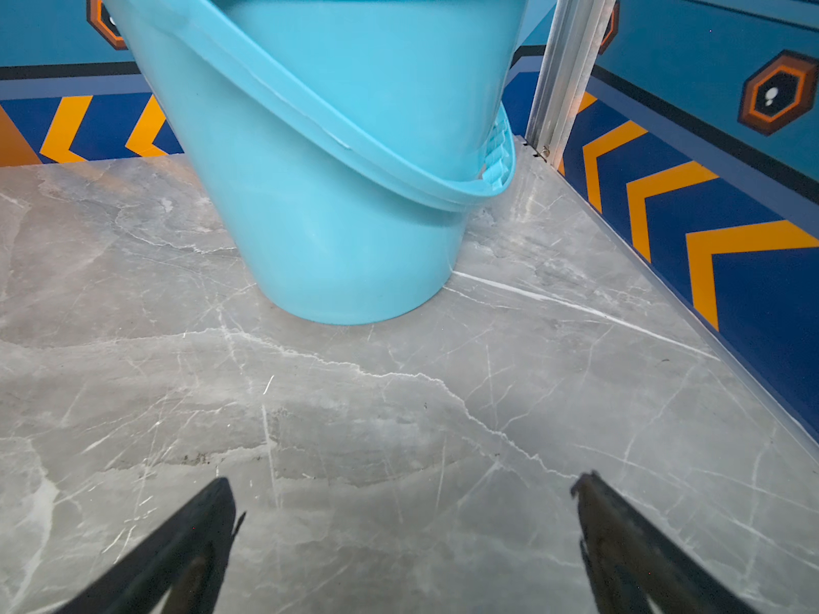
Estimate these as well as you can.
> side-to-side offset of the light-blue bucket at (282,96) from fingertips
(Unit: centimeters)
Left: 3.6 centimeters
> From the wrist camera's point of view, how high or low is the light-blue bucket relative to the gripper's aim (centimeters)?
Up: 9.2 centimeters
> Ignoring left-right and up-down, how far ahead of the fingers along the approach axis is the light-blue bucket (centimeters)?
4.7 centimeters
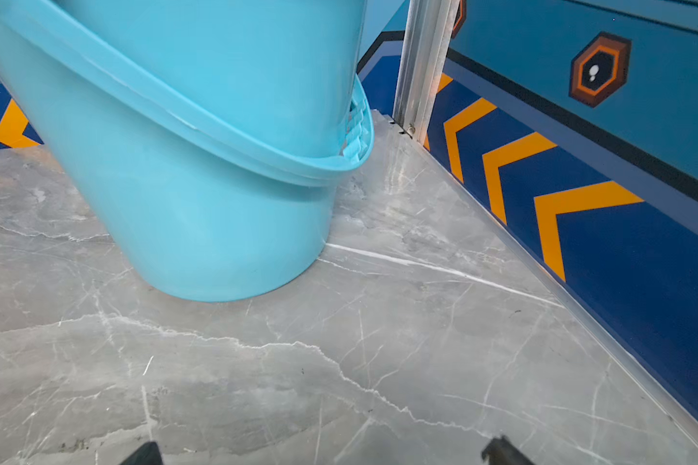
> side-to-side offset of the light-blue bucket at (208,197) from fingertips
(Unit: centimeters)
Left: 5.7 centimeters
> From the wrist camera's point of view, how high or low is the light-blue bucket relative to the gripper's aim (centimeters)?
Up: 4.9 centimeters
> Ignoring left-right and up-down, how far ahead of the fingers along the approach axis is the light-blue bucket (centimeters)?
9.1 centimeters
